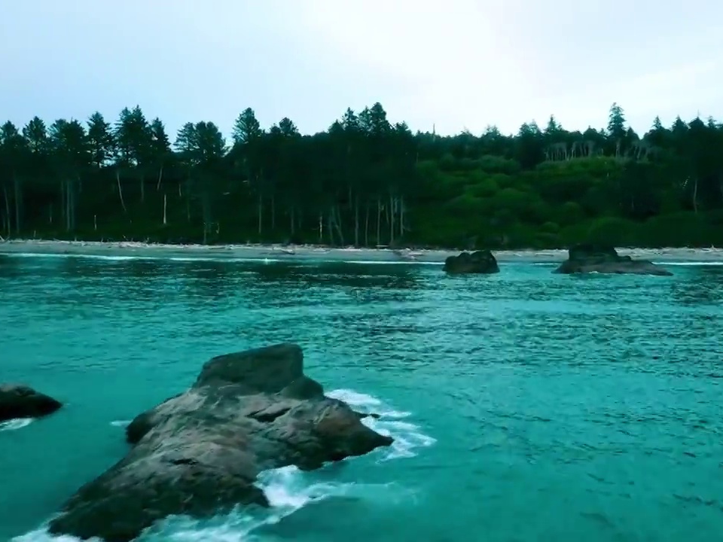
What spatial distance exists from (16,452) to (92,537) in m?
6.63

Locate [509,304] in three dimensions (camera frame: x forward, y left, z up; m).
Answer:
(50.96, -10.61, -2.41)

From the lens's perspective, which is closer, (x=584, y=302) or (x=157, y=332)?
(x=157, y=332)

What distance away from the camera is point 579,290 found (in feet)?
200

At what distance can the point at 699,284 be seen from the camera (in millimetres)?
63645

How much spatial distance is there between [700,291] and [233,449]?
2018 inches

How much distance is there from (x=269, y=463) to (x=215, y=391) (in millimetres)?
3565

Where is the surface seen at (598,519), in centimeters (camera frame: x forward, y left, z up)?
(1455, -489, -513)

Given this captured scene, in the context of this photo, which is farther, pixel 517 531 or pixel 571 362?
pixel 571 362

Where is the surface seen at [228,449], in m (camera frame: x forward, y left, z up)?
(16.92, 3.06, -4.12)

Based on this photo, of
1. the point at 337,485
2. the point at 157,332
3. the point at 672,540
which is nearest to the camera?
the point at 672,540

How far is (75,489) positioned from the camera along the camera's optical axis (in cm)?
1661

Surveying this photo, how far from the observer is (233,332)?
3845 cm

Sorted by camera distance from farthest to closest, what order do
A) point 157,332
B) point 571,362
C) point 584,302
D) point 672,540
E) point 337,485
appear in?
point 584,302
point 157,332
point 571,362
point 337,485
point 672,540

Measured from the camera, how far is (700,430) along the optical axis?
2025 cm

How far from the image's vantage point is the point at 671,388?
25.5 m

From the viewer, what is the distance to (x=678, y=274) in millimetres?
76164

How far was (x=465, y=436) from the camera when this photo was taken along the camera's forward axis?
20216 millimetres

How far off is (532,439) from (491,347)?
14467 millimetres

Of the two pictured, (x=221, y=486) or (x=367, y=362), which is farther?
(x=367, y=362)

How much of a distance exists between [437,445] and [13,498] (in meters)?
10.2

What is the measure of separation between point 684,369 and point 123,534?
75.4ft

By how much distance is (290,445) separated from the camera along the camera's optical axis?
1800cm
